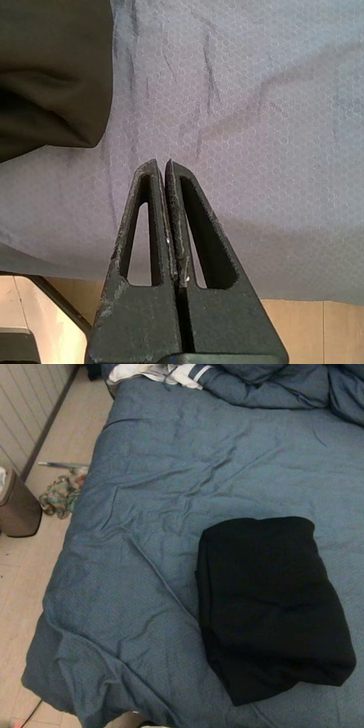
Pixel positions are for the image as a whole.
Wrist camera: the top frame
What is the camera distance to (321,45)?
374 millimetres

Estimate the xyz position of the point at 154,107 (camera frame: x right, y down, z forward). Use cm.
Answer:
(-2.7, -7.0, 34.3)

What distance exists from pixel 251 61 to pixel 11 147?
239mm

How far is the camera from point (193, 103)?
35.0cm

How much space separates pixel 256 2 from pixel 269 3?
14 millimetres

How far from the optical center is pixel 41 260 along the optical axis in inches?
13.31

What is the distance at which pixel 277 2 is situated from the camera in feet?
1.240

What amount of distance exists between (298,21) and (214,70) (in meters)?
0.099

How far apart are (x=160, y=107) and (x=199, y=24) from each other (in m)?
0.095

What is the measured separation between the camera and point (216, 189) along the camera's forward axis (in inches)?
13.14

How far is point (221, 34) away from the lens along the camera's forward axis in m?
0.366

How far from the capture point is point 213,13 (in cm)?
36.8

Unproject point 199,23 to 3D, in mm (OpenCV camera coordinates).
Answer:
(16, -156, 363)

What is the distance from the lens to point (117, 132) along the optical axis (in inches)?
13.09

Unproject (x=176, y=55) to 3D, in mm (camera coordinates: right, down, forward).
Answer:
(-7, -122, 354)

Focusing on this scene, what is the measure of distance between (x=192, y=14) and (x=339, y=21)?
0.475ft

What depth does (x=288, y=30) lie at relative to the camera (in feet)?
1.229
